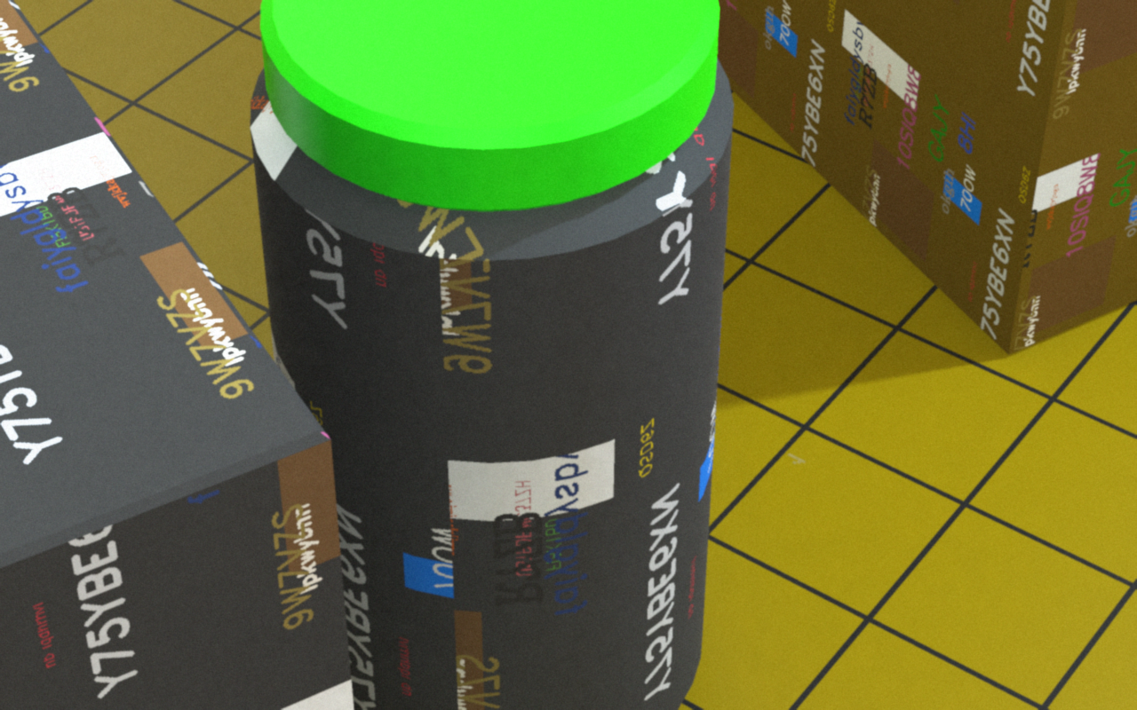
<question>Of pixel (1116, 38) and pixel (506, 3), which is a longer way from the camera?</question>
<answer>Pixel (1116, 38)</answer>
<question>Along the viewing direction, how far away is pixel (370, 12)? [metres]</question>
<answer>0.377m</answer>
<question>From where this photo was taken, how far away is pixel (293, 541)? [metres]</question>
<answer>0.233m</answer>
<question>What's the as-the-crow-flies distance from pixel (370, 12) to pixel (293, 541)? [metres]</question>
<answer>0.160m</answer>
